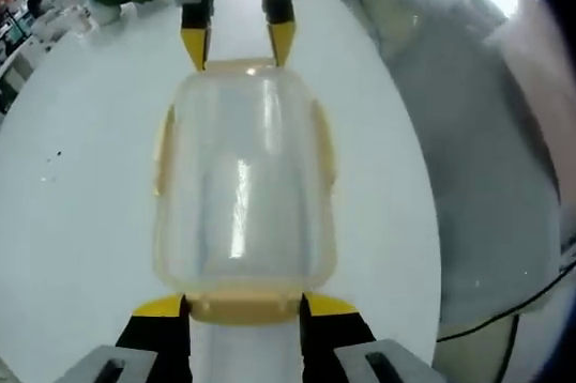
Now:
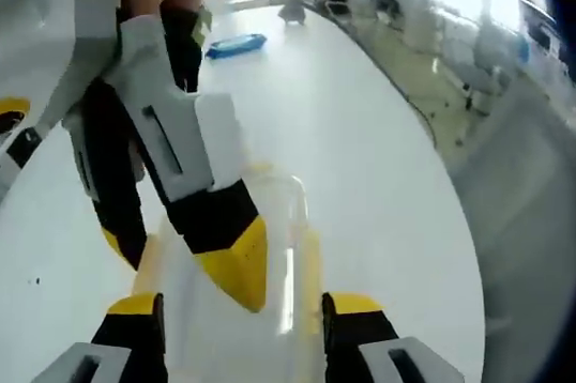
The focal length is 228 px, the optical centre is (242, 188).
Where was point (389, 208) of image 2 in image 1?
[337, 68]
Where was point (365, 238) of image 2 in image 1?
[321, 79]
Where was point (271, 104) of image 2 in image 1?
[255, 15]
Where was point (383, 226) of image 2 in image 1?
[333, 76]
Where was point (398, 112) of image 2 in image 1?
[350, 26]
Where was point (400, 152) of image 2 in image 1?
[348, 45]
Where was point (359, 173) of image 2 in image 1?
[317, 51]
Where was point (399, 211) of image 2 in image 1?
[344, 71]
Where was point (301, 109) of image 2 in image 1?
hidden
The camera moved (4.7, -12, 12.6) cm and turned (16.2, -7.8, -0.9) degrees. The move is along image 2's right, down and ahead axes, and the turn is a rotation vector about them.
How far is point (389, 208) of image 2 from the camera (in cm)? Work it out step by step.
Same point in image 1: (337, 68)
Lens distortion: too large to triangulate
Depth ≈ 19.9 cm
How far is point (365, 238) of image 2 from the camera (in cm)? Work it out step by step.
Same point in image 1: (321, 79)
Lens distortion: too large to triangulate
Depth ≈ 18.9 cm
